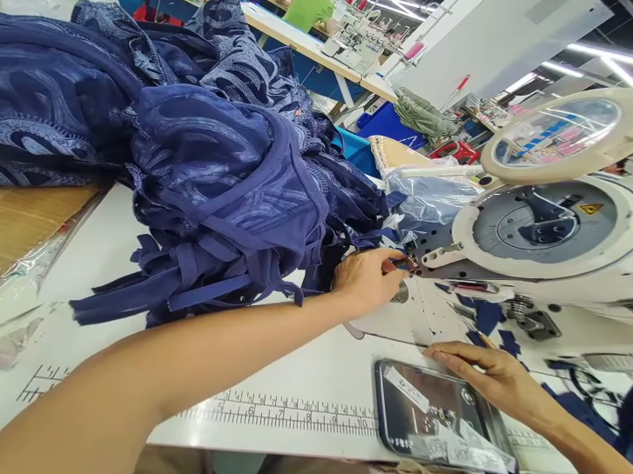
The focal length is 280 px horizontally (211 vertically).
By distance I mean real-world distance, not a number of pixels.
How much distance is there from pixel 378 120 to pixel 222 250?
2.71 meters

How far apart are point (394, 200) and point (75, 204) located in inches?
18.72

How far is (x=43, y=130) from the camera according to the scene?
131 mm

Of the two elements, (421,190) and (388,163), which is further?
(388,163)

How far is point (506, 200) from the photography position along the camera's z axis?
0.31m

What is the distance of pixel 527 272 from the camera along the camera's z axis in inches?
10.15

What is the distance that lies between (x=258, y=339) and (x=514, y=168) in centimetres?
29.1

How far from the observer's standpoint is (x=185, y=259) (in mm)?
165

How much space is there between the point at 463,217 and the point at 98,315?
0.33 m

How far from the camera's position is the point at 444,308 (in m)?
0.46

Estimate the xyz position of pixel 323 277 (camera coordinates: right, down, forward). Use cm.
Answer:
(0.7, 6.7, 36.8)

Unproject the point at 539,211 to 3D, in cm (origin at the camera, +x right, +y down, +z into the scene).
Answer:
(18.7, -3.1, 27.7)

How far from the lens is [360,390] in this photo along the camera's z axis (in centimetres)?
29.2

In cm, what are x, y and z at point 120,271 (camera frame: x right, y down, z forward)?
(-16.3, 3.9, 20.9)

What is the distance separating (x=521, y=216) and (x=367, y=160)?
60.4 cm

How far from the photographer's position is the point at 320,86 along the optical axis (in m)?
1.80

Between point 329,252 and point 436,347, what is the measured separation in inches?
7.06

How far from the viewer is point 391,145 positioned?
0.79m

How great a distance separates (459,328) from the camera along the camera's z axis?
0.45 metres
